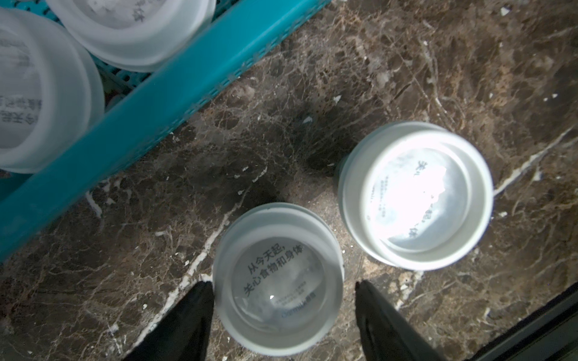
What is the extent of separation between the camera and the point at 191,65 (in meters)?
0.064

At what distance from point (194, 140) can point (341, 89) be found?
12.8 centimetres

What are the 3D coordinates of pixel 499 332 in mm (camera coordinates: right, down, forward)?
(199, 136, 187)

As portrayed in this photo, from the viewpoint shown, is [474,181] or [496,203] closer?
[474,181]

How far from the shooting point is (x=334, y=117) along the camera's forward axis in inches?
6.60

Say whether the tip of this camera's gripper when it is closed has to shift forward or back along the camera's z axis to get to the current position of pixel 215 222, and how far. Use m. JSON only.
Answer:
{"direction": "forward", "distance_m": 0.079}

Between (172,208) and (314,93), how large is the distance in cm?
14.9

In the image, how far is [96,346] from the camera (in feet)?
0.601

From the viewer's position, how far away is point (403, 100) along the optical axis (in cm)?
16.7

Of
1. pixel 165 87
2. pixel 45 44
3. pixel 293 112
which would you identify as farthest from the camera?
pixel 293 112

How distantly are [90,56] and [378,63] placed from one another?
18.5 centimetres

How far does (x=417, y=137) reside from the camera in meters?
0.092

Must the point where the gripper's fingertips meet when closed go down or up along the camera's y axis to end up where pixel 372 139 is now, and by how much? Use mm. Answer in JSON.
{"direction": "up", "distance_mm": 67}

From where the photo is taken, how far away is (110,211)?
0.173 meters

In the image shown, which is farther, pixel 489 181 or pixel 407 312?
pixel 407 312

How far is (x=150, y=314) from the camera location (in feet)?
0.594

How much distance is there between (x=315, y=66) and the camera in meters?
0.164

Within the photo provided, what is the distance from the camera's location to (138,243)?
0.575 ft

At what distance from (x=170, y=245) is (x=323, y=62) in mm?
193

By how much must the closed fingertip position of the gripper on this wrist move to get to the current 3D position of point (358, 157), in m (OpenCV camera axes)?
(0.037, -0.059, 0.006)

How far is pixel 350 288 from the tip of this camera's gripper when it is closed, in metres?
0.113

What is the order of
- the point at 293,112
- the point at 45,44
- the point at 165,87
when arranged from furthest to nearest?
the point at 293,112 > the point at 45,44 > the point at 165,87

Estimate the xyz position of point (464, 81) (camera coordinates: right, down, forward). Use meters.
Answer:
(0.149, -0.072, 0.166)

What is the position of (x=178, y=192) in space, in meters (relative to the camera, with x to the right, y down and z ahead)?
(-0.089, 0.013, 0.172)

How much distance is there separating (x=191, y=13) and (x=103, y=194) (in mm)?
161

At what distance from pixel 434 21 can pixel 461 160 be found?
0.133 metres

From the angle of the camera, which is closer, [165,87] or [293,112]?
[165,87]
